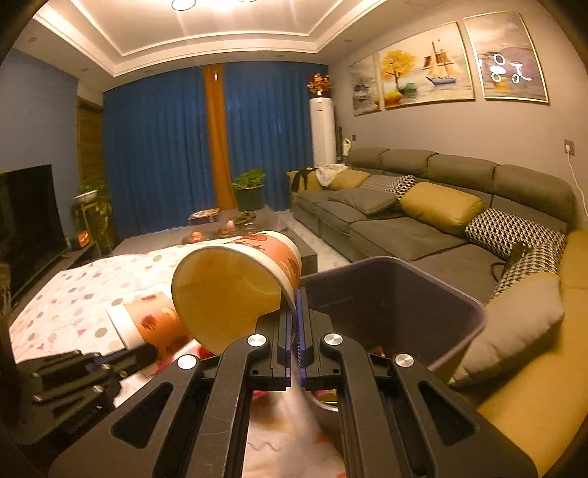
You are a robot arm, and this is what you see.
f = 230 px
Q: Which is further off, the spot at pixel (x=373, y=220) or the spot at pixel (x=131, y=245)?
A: the spot at pixel (x=131, y=245)
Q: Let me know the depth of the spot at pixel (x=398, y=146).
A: 2.13 m
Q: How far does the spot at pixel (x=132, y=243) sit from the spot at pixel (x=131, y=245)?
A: 0.06 m
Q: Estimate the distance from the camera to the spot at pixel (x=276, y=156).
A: 3.22 m
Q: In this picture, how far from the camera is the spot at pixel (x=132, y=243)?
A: 2.65 m
